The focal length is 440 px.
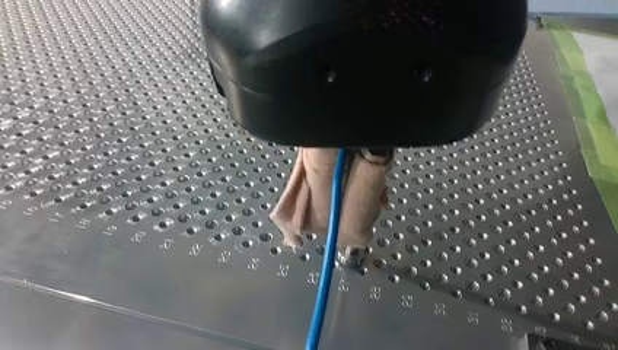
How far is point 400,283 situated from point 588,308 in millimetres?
122

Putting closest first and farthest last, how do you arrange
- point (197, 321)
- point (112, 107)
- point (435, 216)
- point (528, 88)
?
1. point (197, 321)
2. point (435, 216)
3. point (112, 107)
4. point (528, 88)

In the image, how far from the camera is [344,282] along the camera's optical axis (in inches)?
11.17

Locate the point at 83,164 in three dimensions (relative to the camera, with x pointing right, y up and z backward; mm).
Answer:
(-182, 19, -351)

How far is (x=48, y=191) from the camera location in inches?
12.73

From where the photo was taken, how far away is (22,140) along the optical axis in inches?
14.50

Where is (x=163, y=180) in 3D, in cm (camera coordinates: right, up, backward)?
(-11.7, 0.7, -34.5)

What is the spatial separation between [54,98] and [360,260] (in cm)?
33.4

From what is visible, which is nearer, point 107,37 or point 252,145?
point 252,145

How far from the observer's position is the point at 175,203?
32.6 cm

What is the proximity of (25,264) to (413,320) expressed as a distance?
0.238 metres

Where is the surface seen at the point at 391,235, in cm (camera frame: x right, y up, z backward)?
(5.6, -3.4, -32.1)

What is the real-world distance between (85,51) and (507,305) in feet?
1.645

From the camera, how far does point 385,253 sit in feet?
1.006

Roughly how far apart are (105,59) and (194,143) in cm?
19.7

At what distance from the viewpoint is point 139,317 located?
0.823 ft

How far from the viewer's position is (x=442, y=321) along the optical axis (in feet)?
0.879

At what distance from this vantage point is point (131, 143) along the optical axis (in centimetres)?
37.9

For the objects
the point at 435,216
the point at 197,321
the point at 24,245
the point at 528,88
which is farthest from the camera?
the point at 528,88

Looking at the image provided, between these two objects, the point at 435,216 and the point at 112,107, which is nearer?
the point at 435,216

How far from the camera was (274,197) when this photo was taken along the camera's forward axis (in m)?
0.341

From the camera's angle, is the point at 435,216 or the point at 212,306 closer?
the point at 212,306

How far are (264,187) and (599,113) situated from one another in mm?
405
